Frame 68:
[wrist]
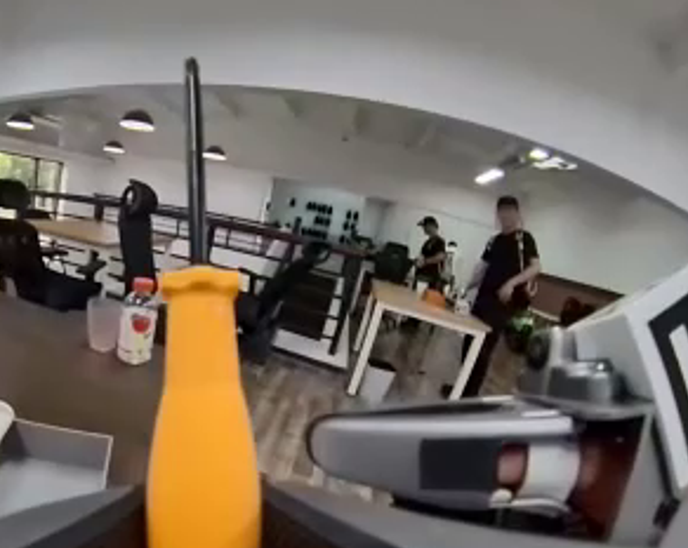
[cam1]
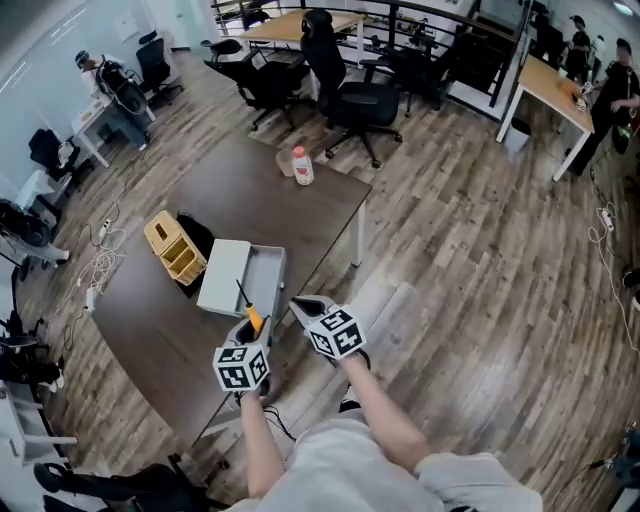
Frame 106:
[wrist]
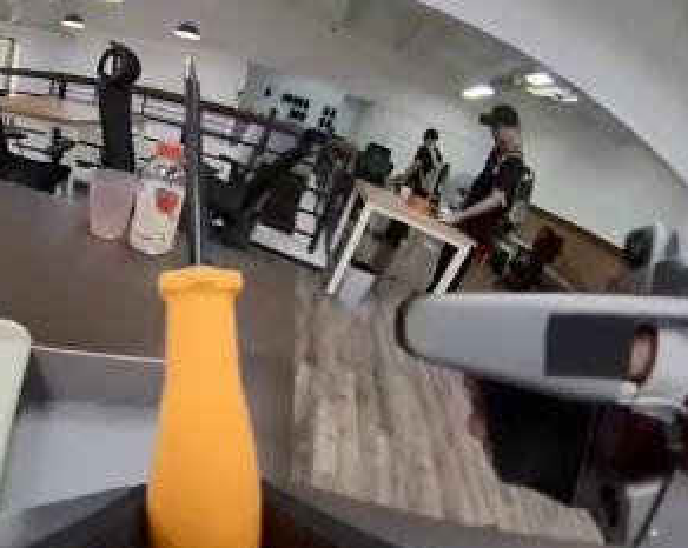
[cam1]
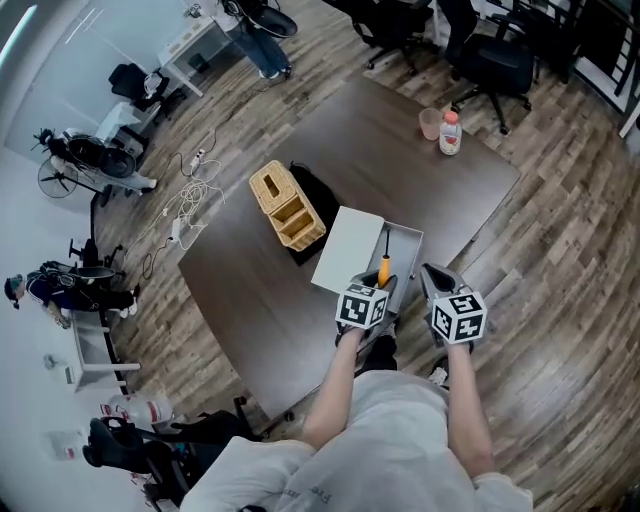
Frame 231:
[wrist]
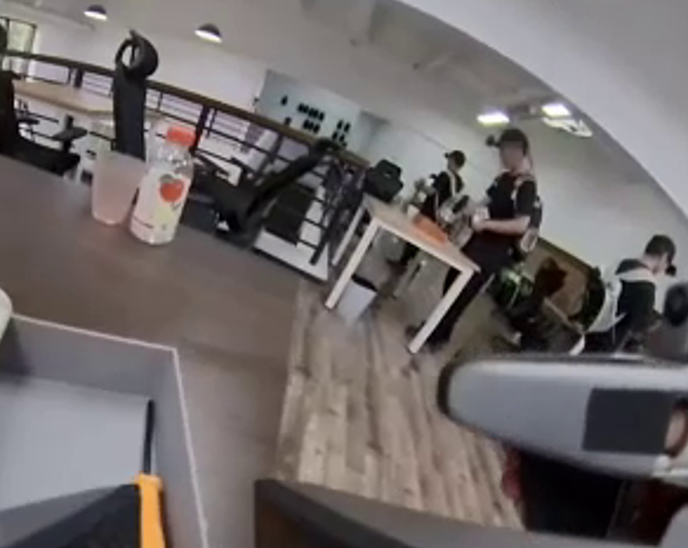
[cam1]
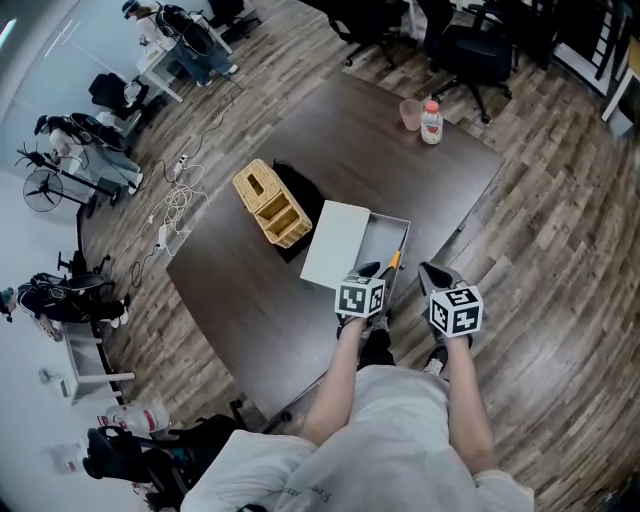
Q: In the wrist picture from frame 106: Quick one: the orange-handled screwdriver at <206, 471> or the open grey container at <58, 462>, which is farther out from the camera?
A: My answer is the open grey container.
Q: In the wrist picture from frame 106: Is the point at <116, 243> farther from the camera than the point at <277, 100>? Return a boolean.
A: false
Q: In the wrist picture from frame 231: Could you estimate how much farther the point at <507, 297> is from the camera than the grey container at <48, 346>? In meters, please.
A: Approximately 4.70 m.
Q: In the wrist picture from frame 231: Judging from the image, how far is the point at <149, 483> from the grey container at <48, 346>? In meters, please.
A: It comes to 0.11 m.
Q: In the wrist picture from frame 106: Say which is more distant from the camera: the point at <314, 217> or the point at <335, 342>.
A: The point at <314, 217> lies farther out.
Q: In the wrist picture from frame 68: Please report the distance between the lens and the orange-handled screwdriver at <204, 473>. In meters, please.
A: The orange-handled screwdriver at <204, 473> sits about 0.08 m away.
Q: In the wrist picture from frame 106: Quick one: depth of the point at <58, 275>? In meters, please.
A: That's 0.32 m.
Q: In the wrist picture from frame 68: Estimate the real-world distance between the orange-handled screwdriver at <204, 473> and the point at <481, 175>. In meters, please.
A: I get 5.11 m.
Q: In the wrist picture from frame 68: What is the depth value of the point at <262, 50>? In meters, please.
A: That's 2.53 m.
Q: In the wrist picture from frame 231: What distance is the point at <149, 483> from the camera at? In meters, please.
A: The camera is 0.16 m from the point at <149, 483>.
